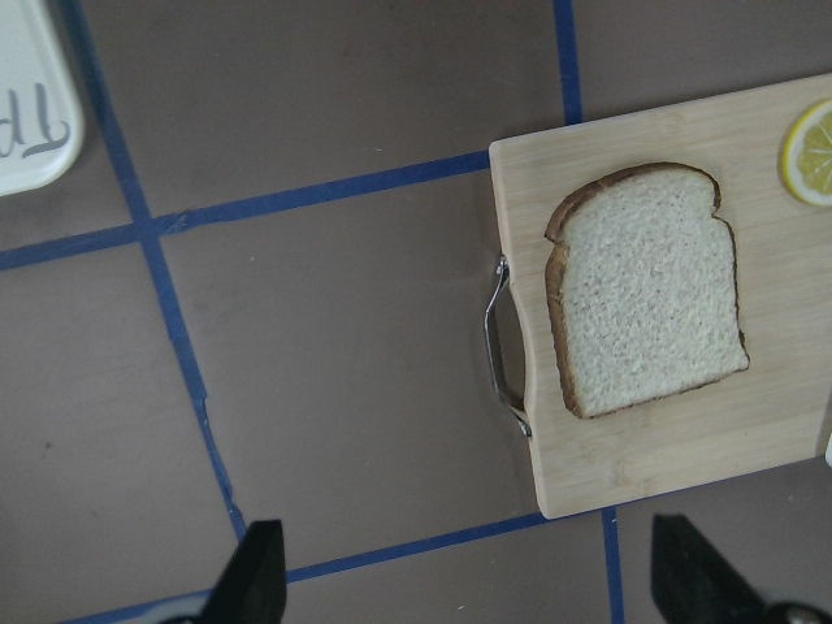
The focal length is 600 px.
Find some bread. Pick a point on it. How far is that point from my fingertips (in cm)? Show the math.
Where the fingertips would meet: at (464, 534), depth ≈ 16.0 cm
Bread: at (642, 265), depth ≈ 33.2 cm
Forward = object depth − fingertip depth = 33.2 − 16.0 = 17.2 cm
Right of the fingertips ≈ 11.0 cm
Down from the fingertips ≈ -8.3 cm
Straight-line distance = √(forward² + right² + down²) = √(17.2² + 11.0² + (-8.3)²) = 22.0 cm
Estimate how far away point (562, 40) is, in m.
0.315
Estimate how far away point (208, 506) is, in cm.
37.7
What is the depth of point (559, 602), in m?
0.432
